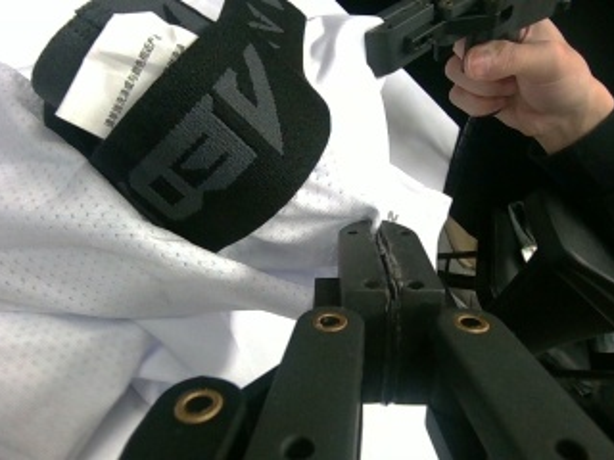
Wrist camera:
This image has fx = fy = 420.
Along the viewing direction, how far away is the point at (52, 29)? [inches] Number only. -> 7.1
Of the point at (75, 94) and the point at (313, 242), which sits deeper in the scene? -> point at (313, 242)
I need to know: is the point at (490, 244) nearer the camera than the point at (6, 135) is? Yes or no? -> No.
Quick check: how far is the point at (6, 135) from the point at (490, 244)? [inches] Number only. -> 39.9
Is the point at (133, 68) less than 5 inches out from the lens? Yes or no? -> Yes.
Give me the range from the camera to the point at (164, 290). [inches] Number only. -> 3.8
